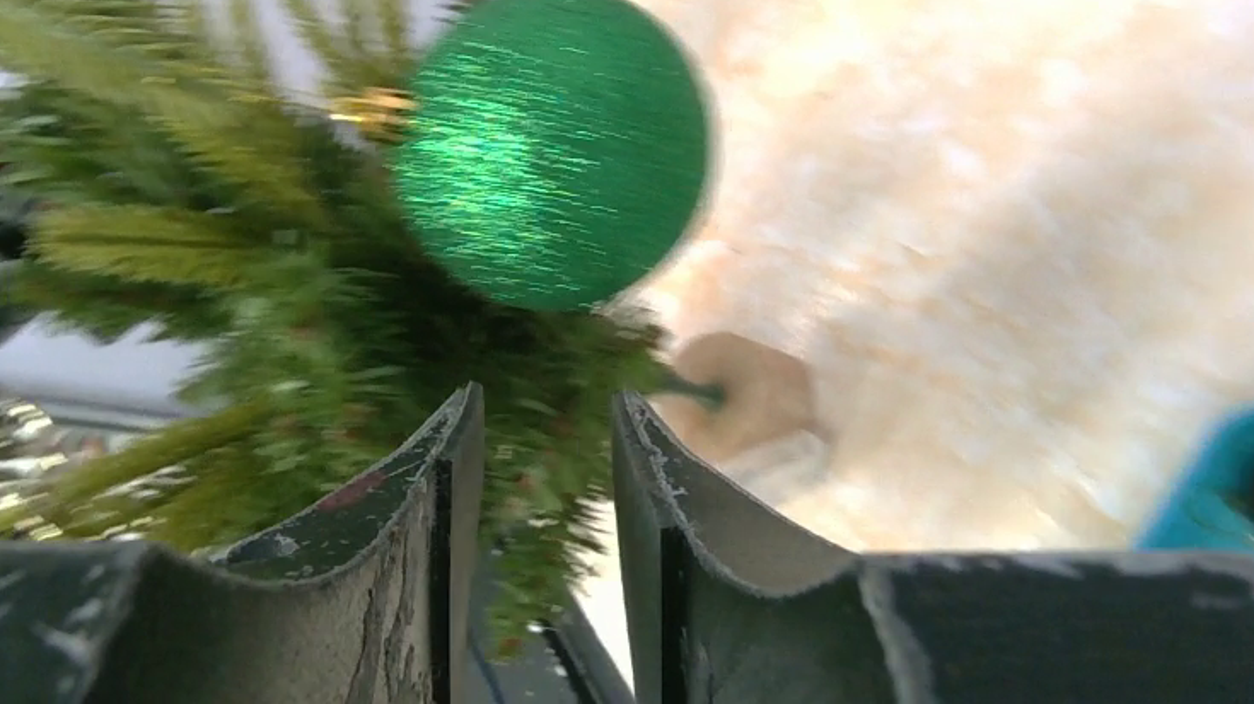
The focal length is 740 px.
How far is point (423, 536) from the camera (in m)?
0.086
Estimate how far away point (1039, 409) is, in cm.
34.2
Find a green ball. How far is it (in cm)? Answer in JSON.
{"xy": [553, 149], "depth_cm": 14.8}
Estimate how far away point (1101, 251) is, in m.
0.340
